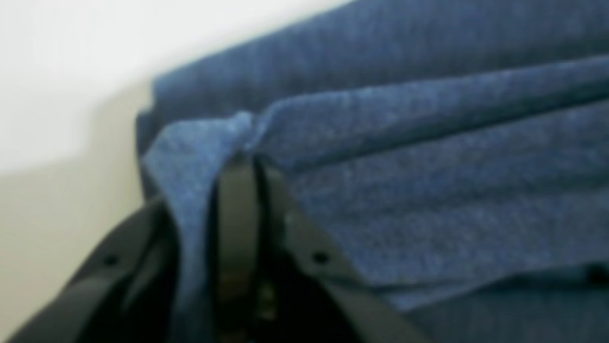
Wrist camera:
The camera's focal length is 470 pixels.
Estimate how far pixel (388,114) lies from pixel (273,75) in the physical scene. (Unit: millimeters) Pixel (273,75) and pixel (388,114) sit about 37 mm from each other.
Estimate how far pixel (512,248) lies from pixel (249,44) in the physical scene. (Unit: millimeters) Pixel (249,44) and pixel (512,248) sit about 102 mm from each other.
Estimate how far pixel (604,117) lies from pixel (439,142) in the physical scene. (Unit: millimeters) Pixel (439,142) and pixel (604,117) sit about 47 mm from each other.
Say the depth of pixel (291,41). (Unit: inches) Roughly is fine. Pixel (291,41) sits 6 in from the camera.
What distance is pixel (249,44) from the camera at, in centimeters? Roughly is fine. The range from the camera to pixel (249,44) is 15 cm.
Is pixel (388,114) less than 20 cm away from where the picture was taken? Yep.
